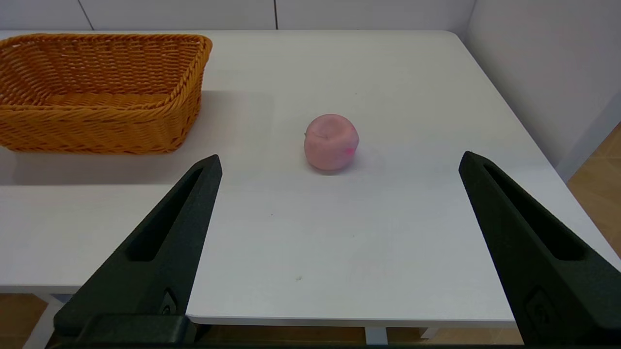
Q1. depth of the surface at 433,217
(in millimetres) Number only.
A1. 299

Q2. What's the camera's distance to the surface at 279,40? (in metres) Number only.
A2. 0.616

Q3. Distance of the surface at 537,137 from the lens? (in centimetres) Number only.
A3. 40.6

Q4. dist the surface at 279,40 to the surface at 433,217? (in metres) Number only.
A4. 0.477

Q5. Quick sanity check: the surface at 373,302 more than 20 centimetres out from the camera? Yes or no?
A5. Yes.

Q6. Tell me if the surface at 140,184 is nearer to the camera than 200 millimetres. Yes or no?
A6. No.

